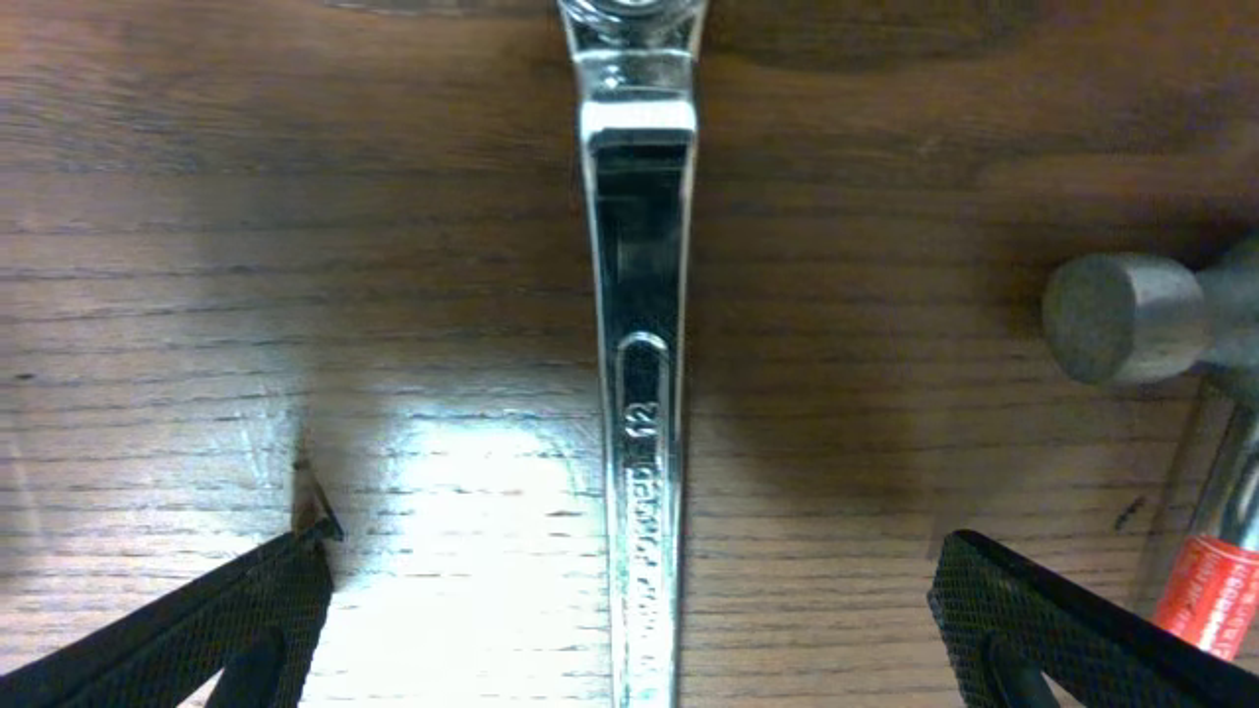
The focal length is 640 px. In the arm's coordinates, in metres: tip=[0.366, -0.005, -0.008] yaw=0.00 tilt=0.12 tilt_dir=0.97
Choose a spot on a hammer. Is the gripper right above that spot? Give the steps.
Hammer: pixel (1130, 323)
Where the gripper would land: (621, 579)
Offset right in the image ≈ 0.057 m
Offset up in the image ≈ 0.044 m
Image right, in the arm's axes = (cos(yaw), sin(yaw)) = (cos(0.00), sin(0.00)) = (1.000, 0.000)
Image up, in the arm's axes = (-sin(yaw), cos(yaw)) = (0.000, 1.000)
Move = offset right · image right + offset up · image up = 0.057 · (1.000, 0.000) + 0.044 · (0.000, 1.000) = (0.057, 0.044) m
Target = tip + move = (0.366, -0.005) + (0.057, 0.044) = (0.423, 0.039) m
Distance to move = √(0.057² + 0.044²) = 0.072 m
Lined up (within 0.02 m)? 0.072 ≥ 0.02, so no
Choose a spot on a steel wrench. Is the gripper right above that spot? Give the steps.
Steel wrench: pixel (640, 295)
Where the gripper would land: (621, 579)
Offset right in the image ≈ 0.001 m
Offset up in the image ≈ 0.047 m
Image right, in the arm's axes = (cos(yaw), sin(yaw)) = (cos(0.00), sin(0.00)) = (1.000, 0.000)
Image up, in the arm's axes = (-sin(yaw), cos(yaw)) = (0.000, 1.000)
Move = offset right · image right + offset up · image up = 0.001 · (1.000, 0.000) + 0.047 · (0.000, 1.000) = (0.001, 0.047) m
Target = tip + move = (0.366, -0.005) + (0.001, 0.047) = (0.367, 0.042) m
Distance to move = √(0.001² + 0.047²) = 0.047 m
Lined up (within 0.02 m)? 0.047 ≥ 0.02, so no
